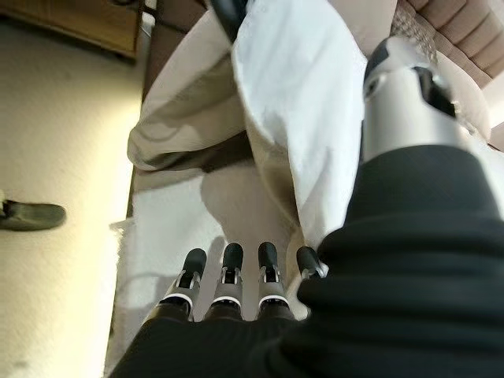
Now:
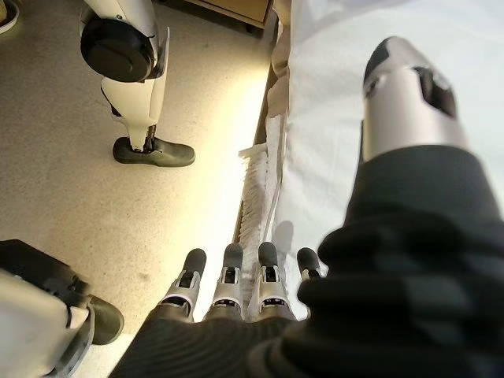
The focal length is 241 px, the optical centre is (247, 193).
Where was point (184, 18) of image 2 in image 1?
[36, 42]
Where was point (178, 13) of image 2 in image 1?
[27, 37]
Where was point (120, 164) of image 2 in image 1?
out of view
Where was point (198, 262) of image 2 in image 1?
on the gripper
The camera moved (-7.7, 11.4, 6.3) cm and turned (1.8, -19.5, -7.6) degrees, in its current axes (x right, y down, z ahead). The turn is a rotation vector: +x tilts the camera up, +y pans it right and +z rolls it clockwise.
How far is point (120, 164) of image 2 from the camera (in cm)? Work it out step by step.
In image 1: out of view, so can't triangulate
Estimated depth: about 57.3 cm
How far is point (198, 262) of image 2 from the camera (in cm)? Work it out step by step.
In image 1: it moves with the camera, so can't triangulate
Estimated depth: about 13.1 cm
